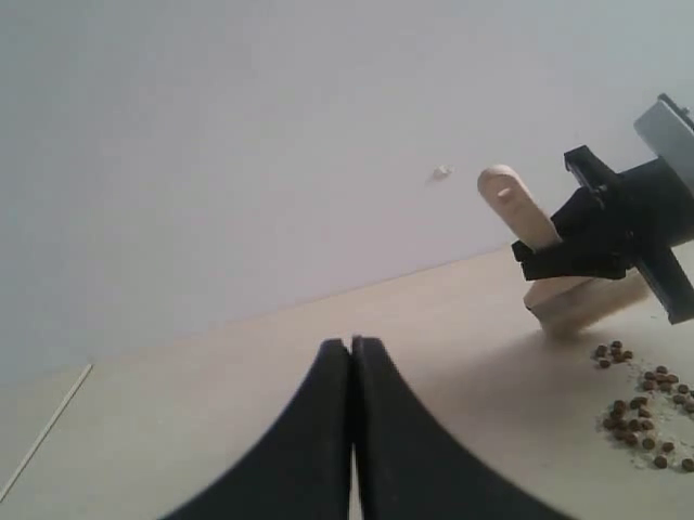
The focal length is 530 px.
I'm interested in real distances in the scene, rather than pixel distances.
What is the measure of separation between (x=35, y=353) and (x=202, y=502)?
2.540ft

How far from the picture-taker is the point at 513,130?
630 millimetres

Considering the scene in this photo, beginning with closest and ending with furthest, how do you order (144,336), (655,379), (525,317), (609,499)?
(609,499) → (655,379) → (525,317) → (144,336)

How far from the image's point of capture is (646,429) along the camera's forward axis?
1.221ft

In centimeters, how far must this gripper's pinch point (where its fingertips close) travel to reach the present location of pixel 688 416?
36.2

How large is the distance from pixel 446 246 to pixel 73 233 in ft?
1.511

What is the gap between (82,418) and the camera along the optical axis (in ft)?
1.983

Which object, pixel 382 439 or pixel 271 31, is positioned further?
pixel 271 31

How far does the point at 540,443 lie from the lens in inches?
15.33

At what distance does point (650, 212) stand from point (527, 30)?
13.02 inches

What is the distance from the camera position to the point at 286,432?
0.260ft

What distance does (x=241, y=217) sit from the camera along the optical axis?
25.70 inches

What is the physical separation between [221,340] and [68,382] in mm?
206

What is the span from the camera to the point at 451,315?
58.8cm

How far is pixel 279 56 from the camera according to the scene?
575 millimetres

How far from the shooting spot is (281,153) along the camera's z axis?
24.47 inches

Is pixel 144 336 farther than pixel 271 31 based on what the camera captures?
Yes

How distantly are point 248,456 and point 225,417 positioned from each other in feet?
1.620

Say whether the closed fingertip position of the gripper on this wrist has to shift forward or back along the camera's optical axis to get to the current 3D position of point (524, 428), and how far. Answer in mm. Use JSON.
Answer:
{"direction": "forward", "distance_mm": 287}

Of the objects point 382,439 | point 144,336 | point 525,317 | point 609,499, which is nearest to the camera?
point 382,439

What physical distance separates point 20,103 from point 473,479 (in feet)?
2.142

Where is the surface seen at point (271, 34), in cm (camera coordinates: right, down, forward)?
(-7.7, -21.3, 56.5)

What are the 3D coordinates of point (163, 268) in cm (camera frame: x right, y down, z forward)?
(-23.0, 4.1, 67.6)

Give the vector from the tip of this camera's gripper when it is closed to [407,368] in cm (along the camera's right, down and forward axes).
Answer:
(5.9, 9.7, 39.9)

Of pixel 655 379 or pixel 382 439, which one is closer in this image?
pixel 382 439

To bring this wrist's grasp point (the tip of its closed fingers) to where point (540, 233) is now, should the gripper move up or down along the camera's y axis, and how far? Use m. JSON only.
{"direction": "up", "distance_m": 0.034}

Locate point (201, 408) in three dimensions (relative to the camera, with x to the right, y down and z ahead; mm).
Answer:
(-149, 180, 558)
